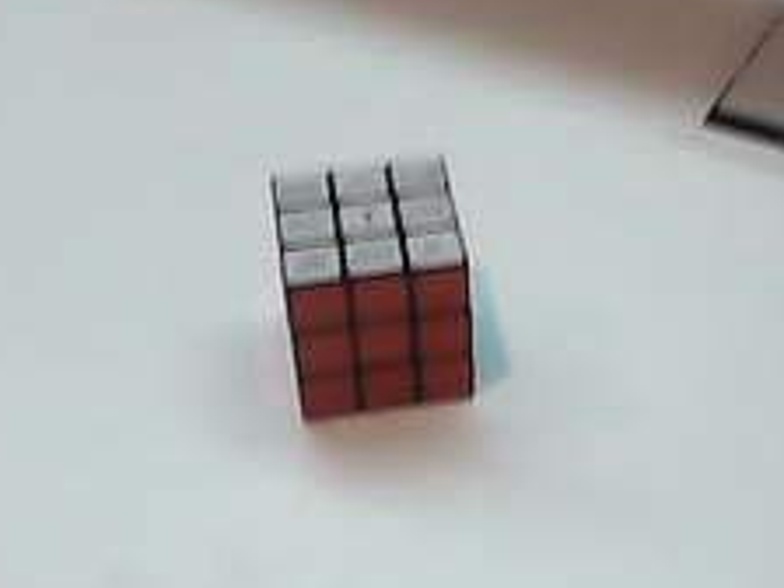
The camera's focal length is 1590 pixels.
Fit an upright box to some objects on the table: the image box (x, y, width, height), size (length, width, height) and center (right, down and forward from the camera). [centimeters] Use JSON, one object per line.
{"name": "rubik's cube", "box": [273, 158, 203, 262], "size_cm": [5.7, 5.5, 6.0], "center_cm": [-0.5, 0.2, 53.0]}

